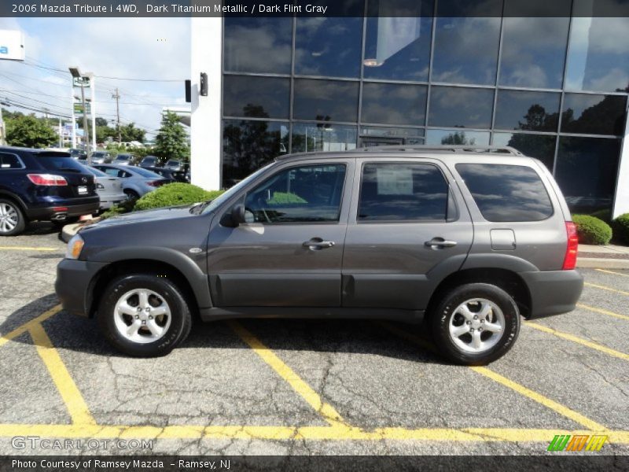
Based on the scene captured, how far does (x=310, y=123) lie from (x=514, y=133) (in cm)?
539

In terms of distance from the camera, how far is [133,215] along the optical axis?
393 cm

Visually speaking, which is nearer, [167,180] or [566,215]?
[566,215]

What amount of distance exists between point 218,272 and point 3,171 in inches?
275

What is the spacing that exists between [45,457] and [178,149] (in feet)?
98.0

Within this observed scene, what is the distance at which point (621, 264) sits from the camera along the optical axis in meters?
7.84

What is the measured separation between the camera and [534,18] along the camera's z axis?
35.3ft

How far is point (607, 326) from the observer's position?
15.3 feet

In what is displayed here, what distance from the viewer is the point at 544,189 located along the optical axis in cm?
357

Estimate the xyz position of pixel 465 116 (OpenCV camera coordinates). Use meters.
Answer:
(3.95, -3.13, 11.02)

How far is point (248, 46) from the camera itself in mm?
10641

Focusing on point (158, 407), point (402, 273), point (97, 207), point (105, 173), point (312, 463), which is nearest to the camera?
point (312, 463)

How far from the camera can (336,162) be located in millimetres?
3598

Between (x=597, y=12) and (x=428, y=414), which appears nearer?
(x=428, y=414)

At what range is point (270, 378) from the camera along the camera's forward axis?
10.8 feet

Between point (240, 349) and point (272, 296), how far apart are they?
2.23 feet

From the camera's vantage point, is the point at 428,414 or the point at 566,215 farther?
the point at 566,215

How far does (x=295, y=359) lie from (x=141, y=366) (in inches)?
49.6

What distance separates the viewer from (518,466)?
7.88ft

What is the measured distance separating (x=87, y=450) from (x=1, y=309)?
3021 mm

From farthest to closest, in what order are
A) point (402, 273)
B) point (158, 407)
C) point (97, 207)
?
point (97, 207) > point (402, 273) > point (158, 407)

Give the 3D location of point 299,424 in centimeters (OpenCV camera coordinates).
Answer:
(-10, 122, 272)

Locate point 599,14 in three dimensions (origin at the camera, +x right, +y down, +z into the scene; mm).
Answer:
(7354, -5711, 10828)
